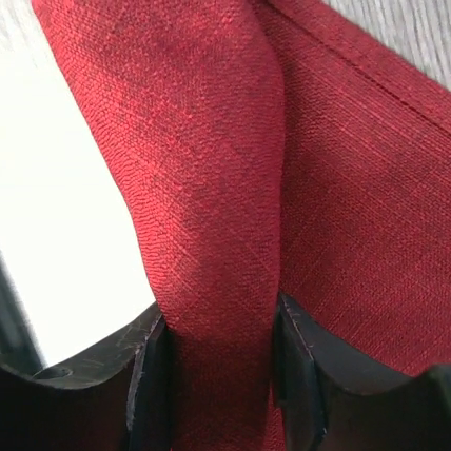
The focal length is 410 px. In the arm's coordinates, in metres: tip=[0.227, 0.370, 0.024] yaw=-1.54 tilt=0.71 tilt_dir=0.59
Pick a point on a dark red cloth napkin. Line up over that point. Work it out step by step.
Dark red cloth napkin: pixel (281, 155)
Where the gripper would land: (235, 295)
Error right in the picture: about 0.022 m
Error up in the picture: about 0.053 m
Picture right, in the arm's axes = (cos(yaw), sin(yaw)) = (cos(-1.54), sin(-1.54)) = (0.031, -1.000)
Picture up, in the arm's axes = (-sin(yaw), cos(yaw)) = (1.000, 0.031)
Move = error right * picture right + error up * picture up = 0.022 * (0.031, -1.000) + 0.053 * (1.000, 0.031) = (0.054, -0.020) m
Goal = tip + move = (0.227, 0.370) + (0.054, -0.020) = (0.281, 0.350) m
Distance to move = sqrt(0.054^2 + (-0.020)^2) = 0.058 m
Lined up already (within 0.02 m)? 0.058 >= 0.02, so no
